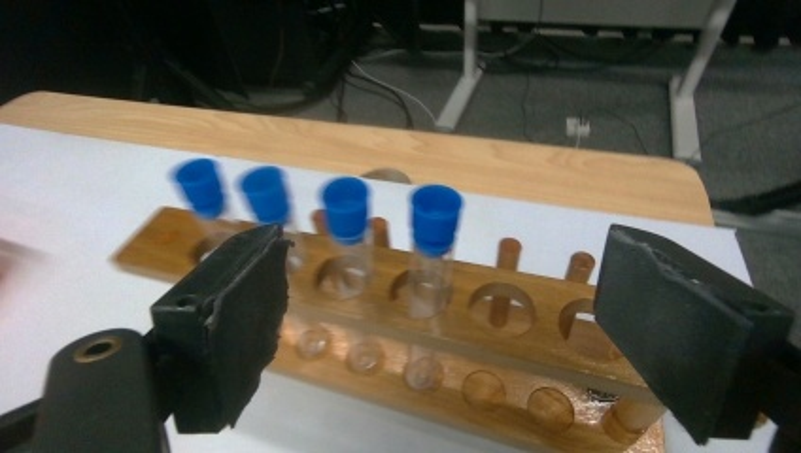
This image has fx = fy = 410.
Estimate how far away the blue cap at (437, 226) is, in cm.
12.9
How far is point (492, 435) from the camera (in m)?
0.19
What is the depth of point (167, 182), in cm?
35.4
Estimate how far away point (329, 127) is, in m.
0.42
